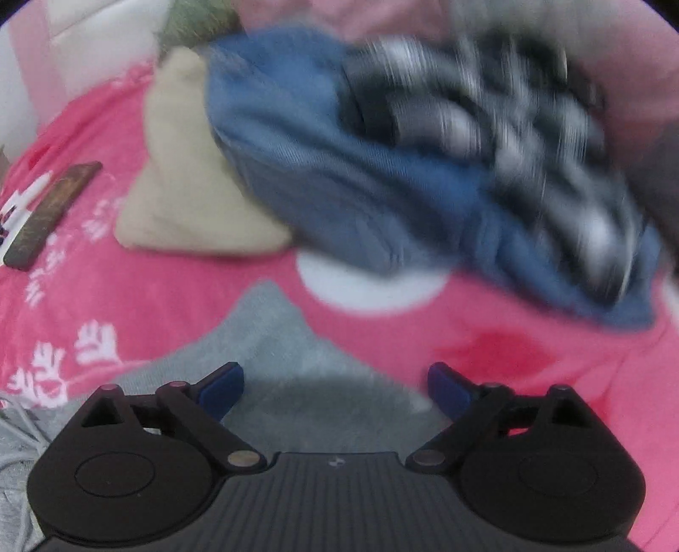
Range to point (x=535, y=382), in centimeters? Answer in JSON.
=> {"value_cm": 15}
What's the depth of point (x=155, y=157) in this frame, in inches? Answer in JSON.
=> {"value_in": 7}
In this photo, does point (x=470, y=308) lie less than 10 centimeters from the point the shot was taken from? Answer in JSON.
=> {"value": false}
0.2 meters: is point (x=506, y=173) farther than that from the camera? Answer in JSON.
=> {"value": false}
